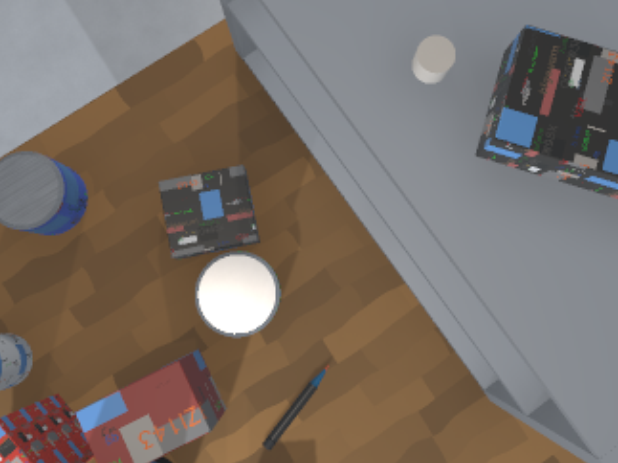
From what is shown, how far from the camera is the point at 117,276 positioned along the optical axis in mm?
1060

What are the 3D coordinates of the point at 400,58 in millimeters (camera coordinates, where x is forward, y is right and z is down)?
(637, 59, -111)

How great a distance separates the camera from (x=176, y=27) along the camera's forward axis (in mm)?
1757

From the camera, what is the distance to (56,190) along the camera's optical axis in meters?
0.954

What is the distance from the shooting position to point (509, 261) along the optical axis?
630 millimetres

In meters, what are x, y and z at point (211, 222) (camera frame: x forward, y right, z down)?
(1.011, -0.096, -0.010)

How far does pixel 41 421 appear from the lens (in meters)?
0.944

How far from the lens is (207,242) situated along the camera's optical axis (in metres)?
1.010

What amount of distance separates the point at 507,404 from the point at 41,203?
1.518 feet

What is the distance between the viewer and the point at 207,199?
39.84 inches

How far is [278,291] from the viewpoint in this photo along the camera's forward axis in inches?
40.39
